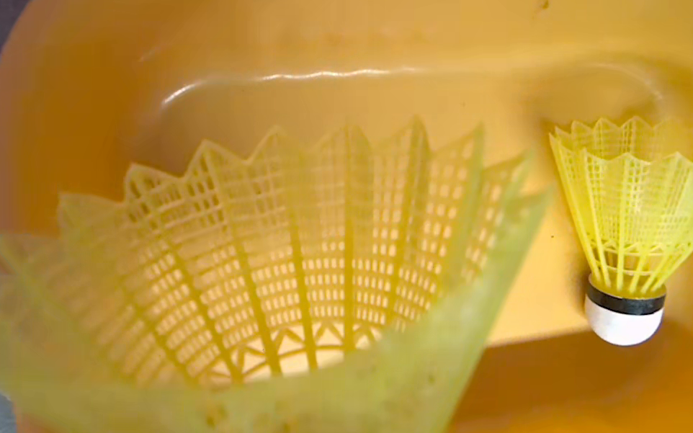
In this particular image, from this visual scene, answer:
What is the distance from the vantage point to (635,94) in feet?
0.671

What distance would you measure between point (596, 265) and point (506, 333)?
0.136 feet

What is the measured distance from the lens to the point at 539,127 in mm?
195

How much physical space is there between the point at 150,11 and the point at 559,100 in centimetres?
15.1

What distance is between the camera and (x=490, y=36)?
173 millimetres

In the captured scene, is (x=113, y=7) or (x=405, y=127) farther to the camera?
(x=405, y=127)

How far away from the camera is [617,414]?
0.652 ft

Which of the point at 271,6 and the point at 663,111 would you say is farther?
the point at 663,111

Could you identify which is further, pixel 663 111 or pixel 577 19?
pixel 663 111

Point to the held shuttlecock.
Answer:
(252, 323)

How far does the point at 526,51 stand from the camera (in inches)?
7.29

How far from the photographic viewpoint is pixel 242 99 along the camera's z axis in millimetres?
168

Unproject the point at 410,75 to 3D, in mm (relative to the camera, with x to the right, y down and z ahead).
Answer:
(23, -47, 182)

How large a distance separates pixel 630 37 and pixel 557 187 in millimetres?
55

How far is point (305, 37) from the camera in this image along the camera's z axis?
15.3 cm

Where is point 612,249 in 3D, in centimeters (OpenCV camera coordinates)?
(9.5, 1.2, 17.4)

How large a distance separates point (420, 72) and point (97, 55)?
108 millimetres

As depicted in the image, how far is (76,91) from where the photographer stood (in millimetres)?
116
